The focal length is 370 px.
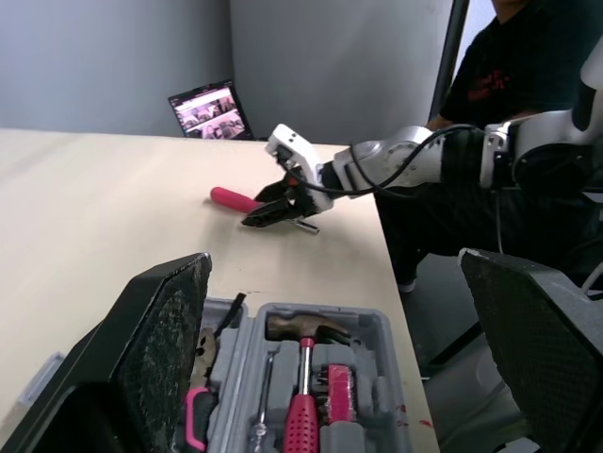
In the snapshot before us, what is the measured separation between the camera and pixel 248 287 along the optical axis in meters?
0.38

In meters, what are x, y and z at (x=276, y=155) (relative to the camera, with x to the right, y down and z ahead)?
(-0.030, -0.082, 0.417)

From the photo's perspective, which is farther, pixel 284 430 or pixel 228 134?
pixel 228 134

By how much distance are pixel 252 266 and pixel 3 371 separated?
227mm

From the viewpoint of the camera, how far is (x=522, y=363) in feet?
0.25

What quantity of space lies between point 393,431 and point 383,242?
0.813 ft

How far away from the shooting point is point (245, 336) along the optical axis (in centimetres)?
30.5

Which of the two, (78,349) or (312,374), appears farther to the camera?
(312,374)

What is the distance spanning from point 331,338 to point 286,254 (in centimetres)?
14.2

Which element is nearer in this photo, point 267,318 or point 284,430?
point 284,430

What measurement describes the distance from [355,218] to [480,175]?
17.6 cm

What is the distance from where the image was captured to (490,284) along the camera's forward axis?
88 millimetres

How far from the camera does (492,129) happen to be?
14.22 inches

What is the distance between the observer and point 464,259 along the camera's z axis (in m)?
0.10

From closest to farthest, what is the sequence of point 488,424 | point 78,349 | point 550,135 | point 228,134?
1. point 78,349
2. point 550,135
3. point 488,424
4. point 228,134

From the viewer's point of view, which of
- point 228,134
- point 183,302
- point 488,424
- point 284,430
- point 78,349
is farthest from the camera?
point 228,134

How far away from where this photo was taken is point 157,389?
0.216ft

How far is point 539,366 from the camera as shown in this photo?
0.07 metres

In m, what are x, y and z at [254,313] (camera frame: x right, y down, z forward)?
(-0.046, 0.081, 0.350)

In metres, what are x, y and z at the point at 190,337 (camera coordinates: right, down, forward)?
(-0.026, 0.025, 0.085)

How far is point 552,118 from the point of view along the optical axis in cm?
31.5

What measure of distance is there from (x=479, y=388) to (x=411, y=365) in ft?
0.47

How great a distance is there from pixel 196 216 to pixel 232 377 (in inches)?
10.56
